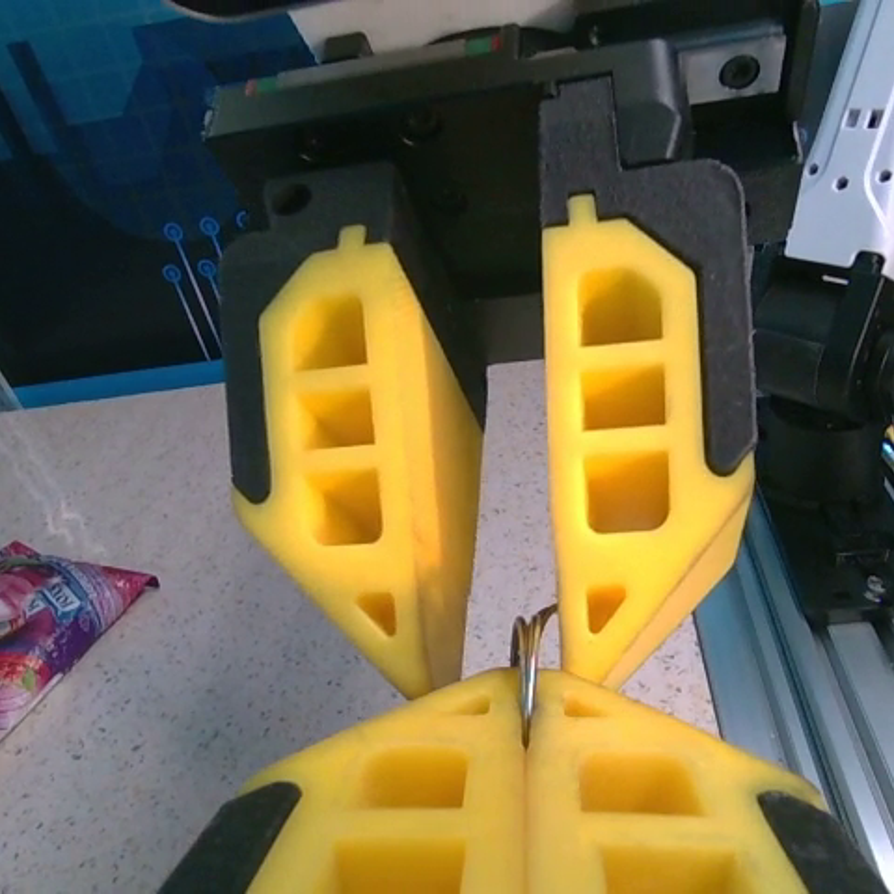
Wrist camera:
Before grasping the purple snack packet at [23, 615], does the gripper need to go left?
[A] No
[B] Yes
[B]
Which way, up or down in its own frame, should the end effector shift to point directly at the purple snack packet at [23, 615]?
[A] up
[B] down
[B]
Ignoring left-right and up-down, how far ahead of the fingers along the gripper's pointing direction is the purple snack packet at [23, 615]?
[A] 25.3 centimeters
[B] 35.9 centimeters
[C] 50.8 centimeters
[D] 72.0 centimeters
[A]
